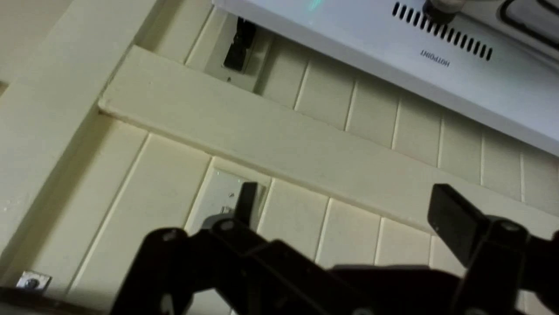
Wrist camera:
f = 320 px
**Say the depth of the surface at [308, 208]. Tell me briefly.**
17 inches from the camera.

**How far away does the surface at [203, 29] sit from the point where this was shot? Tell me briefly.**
Around 20 inches.

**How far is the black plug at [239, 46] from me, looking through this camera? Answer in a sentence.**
The black plug at [239, 46] sits about 19 inches away.

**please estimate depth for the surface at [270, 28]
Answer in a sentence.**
The depth is 16 inches.

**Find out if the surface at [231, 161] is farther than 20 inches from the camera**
No

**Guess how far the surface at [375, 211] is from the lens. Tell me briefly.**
About 18 inches.

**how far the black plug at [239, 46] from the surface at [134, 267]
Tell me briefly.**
~17 inches

